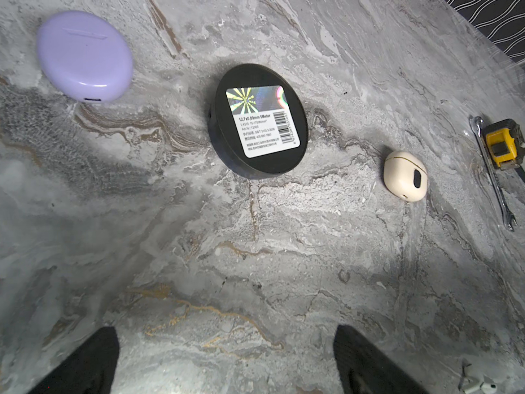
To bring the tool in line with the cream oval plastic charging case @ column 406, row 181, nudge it right.
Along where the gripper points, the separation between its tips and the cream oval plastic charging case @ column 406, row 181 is 173 mm.
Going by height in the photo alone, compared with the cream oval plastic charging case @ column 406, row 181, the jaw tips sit lower.
